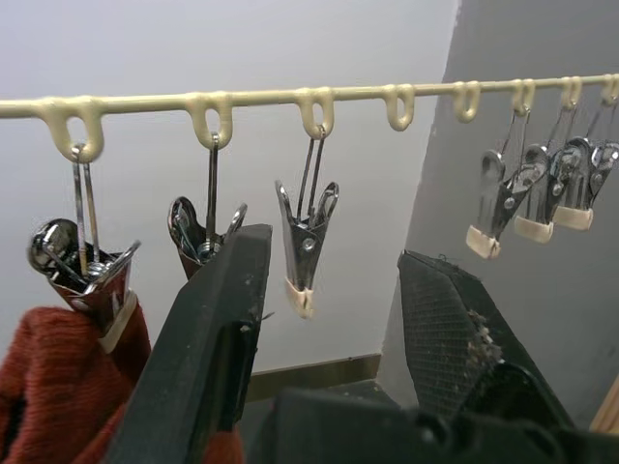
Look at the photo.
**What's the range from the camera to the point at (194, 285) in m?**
0.073

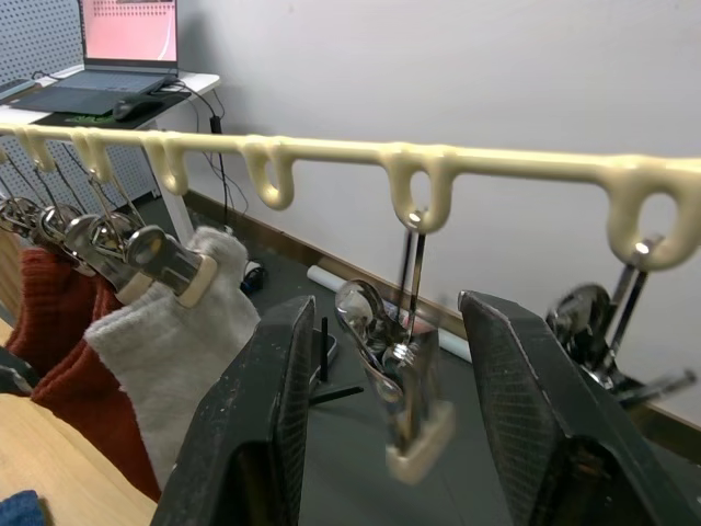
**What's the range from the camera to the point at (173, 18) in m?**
1.030

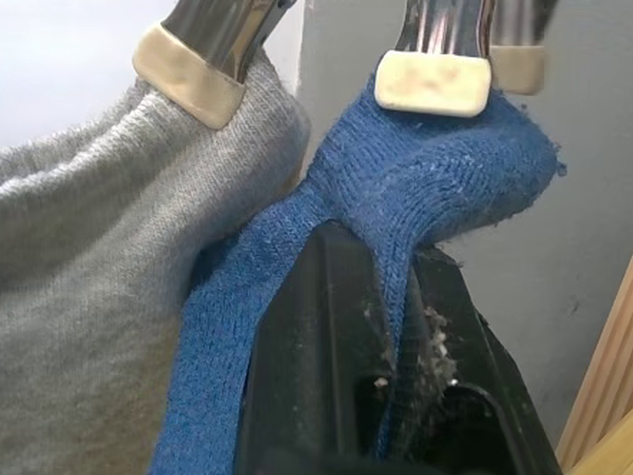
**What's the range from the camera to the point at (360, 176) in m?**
0.095

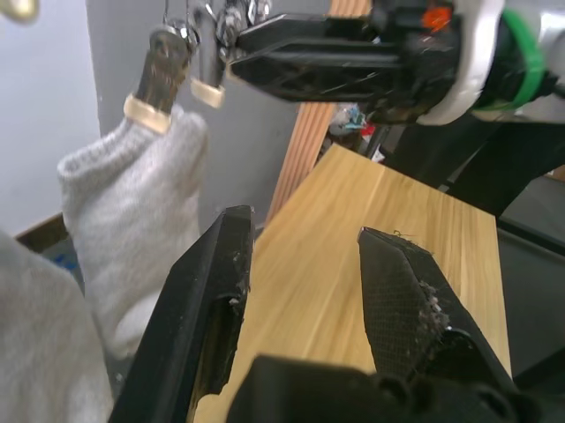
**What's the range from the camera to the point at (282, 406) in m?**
0.045

